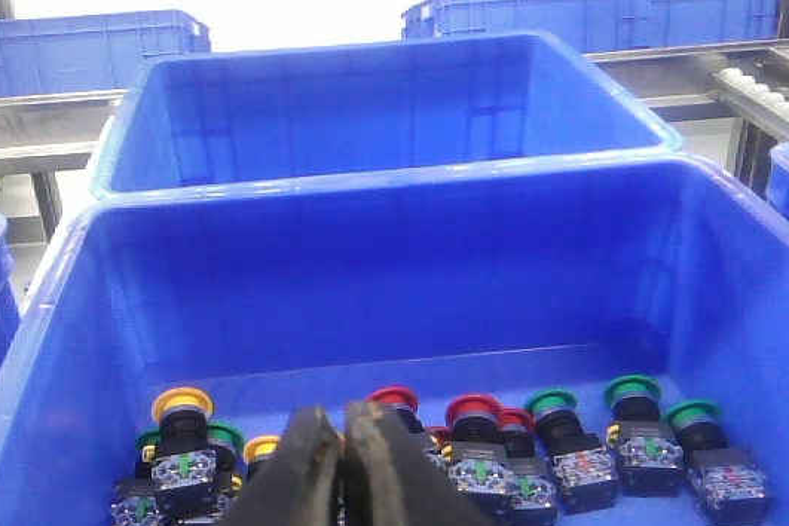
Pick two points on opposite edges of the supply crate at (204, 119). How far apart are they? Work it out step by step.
Real span ~ 42.8 cm
Edges: (108, 133), (615, 84)
Apparent span = sqrt((615 - 108)**2 + (133 - 84)**2) = 509 px
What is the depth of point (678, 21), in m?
1.815
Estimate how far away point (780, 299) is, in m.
0.414
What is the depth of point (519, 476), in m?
0.444
